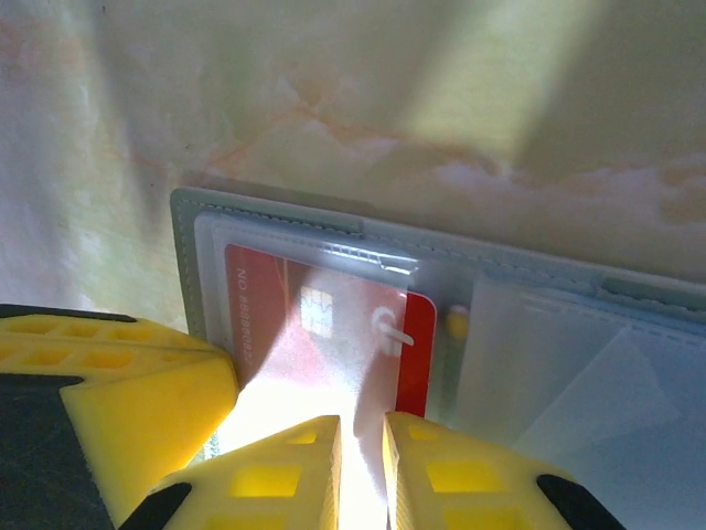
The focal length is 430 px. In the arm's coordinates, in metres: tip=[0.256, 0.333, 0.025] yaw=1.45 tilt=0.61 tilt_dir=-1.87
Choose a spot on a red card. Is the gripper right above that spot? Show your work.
Red card: pixel (320, 320)
Spot straight below the gripper: (377, 420)
Error right in the image ≈ -0.014 m
Error up in the image ≈ 0.022 m
Image right, in the arm's axes = (cos(yaw), sin(yaw)) = (cos(1.45), sin(1.45)) = (0.121, 0.993)
Image up, in the arm's axes = (-sin(yaw), cos(yaw)) = (-0.993, 0.121)
Move = error right · image right + error up · image up = -0.014 · (0.121, 0.993) + 0.022 · (-0.993, 0.121) = (-0.024, -0.011) m
Goal = tip + move = (0.256, 0.333) + (-0.024, -0.011) = (0.232, 0.322) m
Distance to move = √((-0.024)² + (-0.011)²) = 0.026 m
Lined up (within 0.02 m)? 0.026 ≥ 0.02, so no
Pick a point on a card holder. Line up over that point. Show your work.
Card holder: pixel (276, 218)
Spot straight below the gripper: (377, 420)
Error right in the image ≈ -0.030 m
Error up in the image ≈ 0.043 m
Image right, in the arm's axes = (cos(yaw), sin(yaw)) = (cos(1.45), sin(1.45)) = (0.121, 0.993)
Image up, in the arm's axes = (-sin(yaw), cos(yaw)) = (-0.993, 0.121)
Move = error right · image right + error up · image up = -0.030 · (0.121, 0.993) + 0.043 · (-0.993, 0.121) = (-0.046, -0.025) m
Goal = tip + move = (0.256, 0.333) + (-0.046, -0.025) = (0.210, 0.308) m
Distance to move = √((-0.046)² + (-0.025)²) = 0.052 m
Lined up before the move (within 0.02 m)? 0.052 ≥ 0.02, so no
